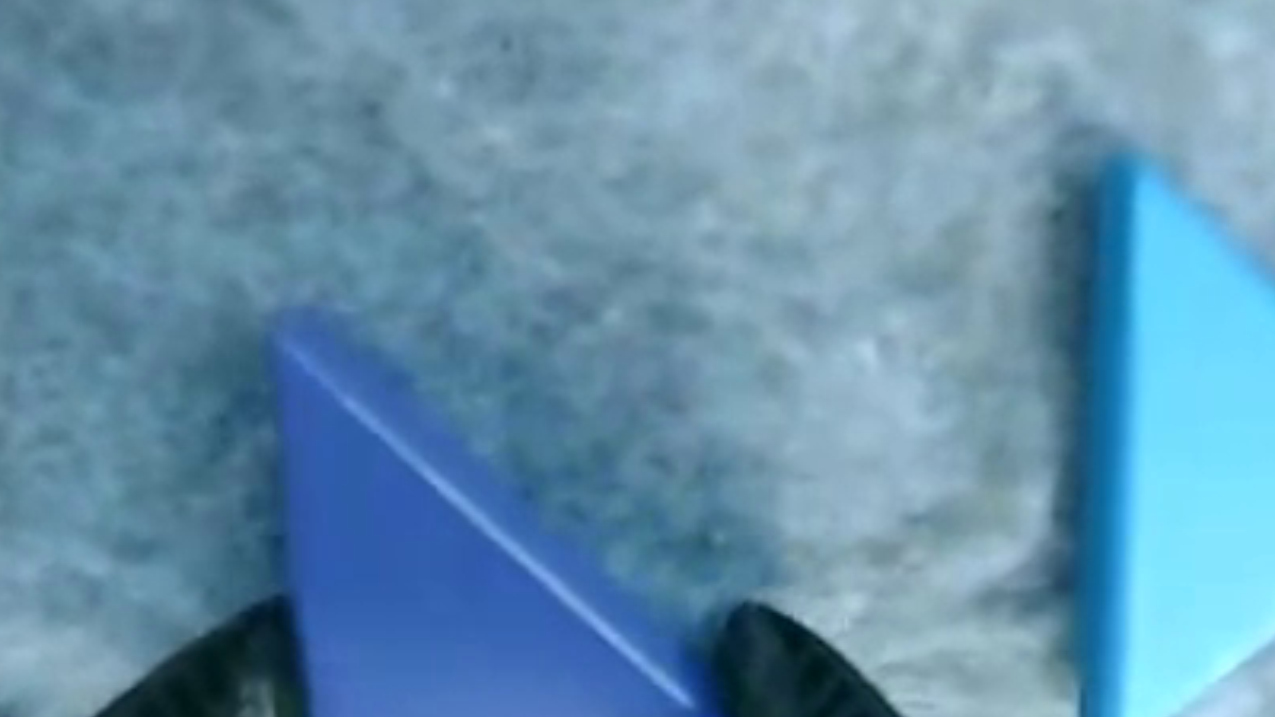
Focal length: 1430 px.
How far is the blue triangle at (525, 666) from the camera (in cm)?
10.9
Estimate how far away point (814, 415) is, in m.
0.113
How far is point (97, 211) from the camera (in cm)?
10.8
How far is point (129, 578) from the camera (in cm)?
11.8
